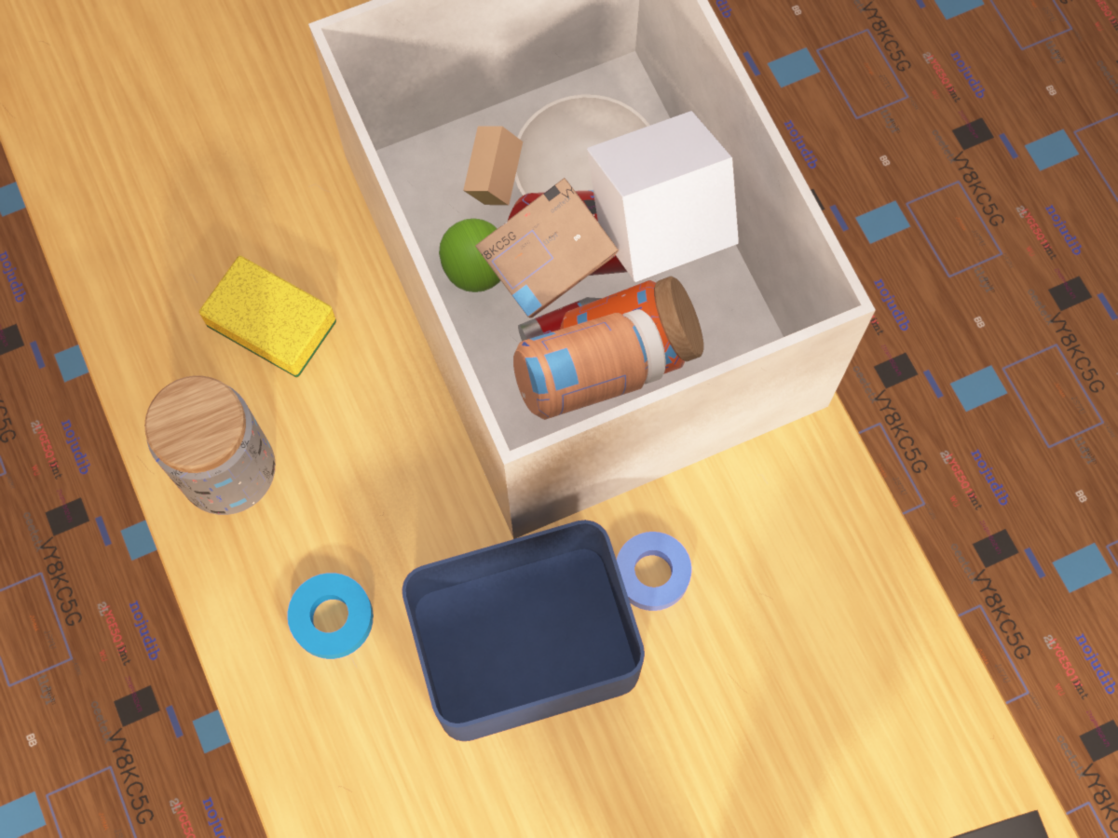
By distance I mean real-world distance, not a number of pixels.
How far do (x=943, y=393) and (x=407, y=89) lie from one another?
1.248 meters

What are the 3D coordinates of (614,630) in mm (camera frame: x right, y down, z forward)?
(46, 177, 1302)

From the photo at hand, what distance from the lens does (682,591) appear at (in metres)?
1.296

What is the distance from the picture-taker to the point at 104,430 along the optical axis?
2350 mm

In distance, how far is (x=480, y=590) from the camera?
1.313 meters

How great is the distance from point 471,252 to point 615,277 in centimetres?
14.1

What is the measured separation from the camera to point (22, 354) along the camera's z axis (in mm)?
2390

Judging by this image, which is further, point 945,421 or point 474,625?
point 945,421

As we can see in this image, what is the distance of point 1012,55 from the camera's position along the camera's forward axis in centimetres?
255.2

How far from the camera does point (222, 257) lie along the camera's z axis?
4.645 ft

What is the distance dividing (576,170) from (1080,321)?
1.249m

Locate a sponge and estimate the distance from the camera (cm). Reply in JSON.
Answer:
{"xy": [267, 316], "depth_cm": 136.1}

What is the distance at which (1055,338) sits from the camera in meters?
2.392

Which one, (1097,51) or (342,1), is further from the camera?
(1097,51)

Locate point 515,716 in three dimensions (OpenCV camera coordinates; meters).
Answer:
(-0.034, 0.233, 1.221)

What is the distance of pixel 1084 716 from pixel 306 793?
1346 mm

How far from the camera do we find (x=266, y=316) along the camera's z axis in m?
1.361
